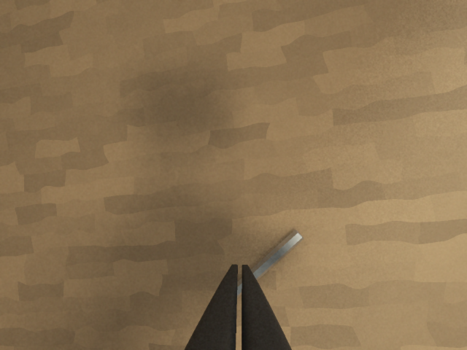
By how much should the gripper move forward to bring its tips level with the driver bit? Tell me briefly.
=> 4.0cm more.
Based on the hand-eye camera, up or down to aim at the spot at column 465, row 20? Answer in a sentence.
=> The gripper should go up.
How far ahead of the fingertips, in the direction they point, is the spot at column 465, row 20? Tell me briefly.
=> Approximately 6.9cm.
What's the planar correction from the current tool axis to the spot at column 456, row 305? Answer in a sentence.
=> Jog 12.5cm right and 3.7cm down.
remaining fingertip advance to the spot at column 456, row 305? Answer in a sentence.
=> The spot at column 456, row 305 is 2.4cm ahead.
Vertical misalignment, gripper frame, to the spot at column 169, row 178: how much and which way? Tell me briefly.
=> Roughly 2.4cm up.
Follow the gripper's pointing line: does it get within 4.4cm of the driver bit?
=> yes
